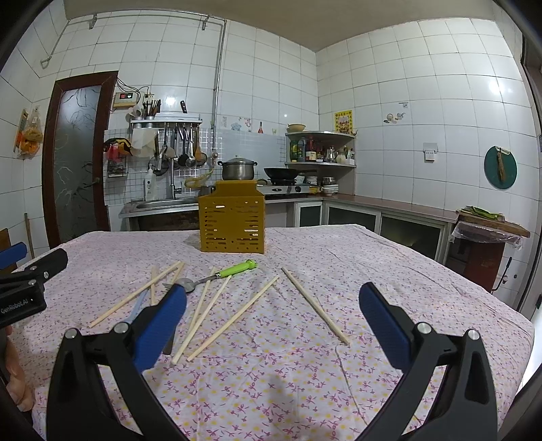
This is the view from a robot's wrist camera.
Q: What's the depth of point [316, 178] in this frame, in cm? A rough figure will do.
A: Roughly 221 centimeters.
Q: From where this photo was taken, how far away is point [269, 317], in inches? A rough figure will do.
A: Roughly 10 inches.
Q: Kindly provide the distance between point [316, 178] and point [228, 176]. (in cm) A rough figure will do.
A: Roughly 109 centimeters.
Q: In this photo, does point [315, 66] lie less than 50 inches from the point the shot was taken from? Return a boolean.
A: False
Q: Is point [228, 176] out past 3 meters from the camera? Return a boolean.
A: False
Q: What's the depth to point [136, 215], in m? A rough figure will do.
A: Roughly 0.94 meters.
